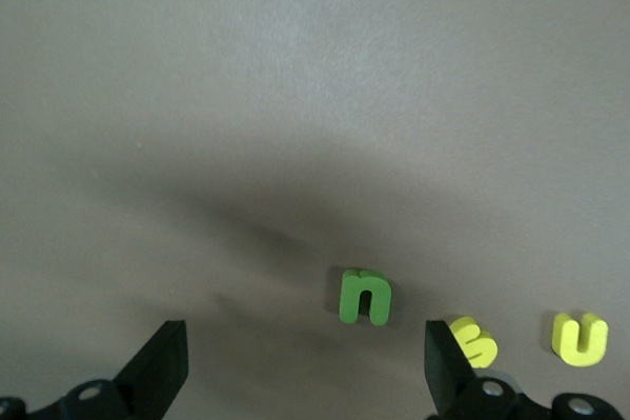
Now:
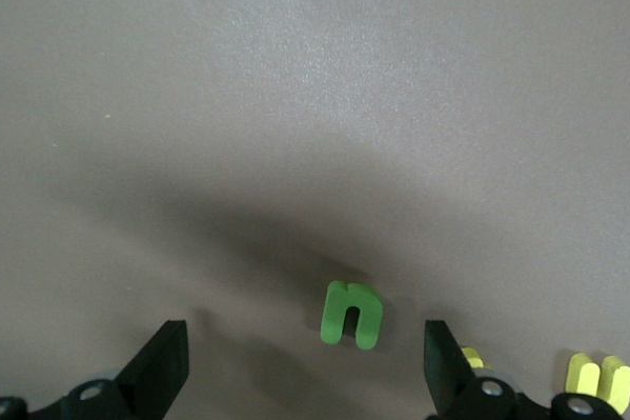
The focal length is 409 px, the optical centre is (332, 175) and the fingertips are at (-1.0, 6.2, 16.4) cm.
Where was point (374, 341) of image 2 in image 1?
[386, 318]
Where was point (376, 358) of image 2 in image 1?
[388, 332]
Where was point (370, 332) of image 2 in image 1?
[382, 311]
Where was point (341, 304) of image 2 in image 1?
[355, 289]
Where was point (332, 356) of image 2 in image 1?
[350, 332]
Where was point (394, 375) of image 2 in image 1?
[405, 345]
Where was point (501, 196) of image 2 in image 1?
[485, 185]
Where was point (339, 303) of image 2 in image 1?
[353, 288]
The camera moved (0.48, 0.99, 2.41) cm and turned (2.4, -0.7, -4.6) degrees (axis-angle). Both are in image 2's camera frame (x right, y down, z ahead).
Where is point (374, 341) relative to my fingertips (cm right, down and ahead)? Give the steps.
In image 1: (386, 318)
Lens distortion: small
With the camera's turn undone = (386, 318) rotated by (-2.4, 0.7, 4.6) degrees = (379, 342)
Parallax in x = 379 − 374 = 5 px, too small to triangulate
Estimated depth ≈ 16.4 cm
Right of the camera = (x − centre x) × depth ÷ focal length = (374 − 332) × 16.4 ÷ 409 = 1.7 cm
Down from the camera = (y − centre y) × depth ÷ focal length = (341 − 175) × 16.4 ÷ 409 = 6.7 cm
From the fingertips = (right, down, depth) − fingertips = (1.7, 6.7, 16.4) − (-1.0, 6.2, 16.4) = (2.7, 0.5, 0.0) cm
Between the fingers? maybe
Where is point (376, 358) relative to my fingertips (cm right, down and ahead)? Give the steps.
In image 1: (388, 332)
Lens distortion: small
With the camera's turn undone = (388, 332) rotated by (-2.4, 0.7, 4.6) degrees = (380, 357)
Parallax in x = 380 − 376 = 4 px, too small to triangulate
Estimated depth ≈ 17.2 cm
Right of the camera = (x − centre x) × depth ÷ focal length = (376 − 332) × 17.2 ÷ 409 = 1.9 cm
Down from the camera = (y − centre y) × depth ÷ focal length = (358 − 175) × 17.2 ÷ 409 = 7.7 cm
From the fingertips = (right, down, depth) − fingertips = (1.9, 7.7, 17.2) − (-1.0, 6.2, 16.4) = (2.9, 1.5, 0.8) cm
Between the fingers? maybe
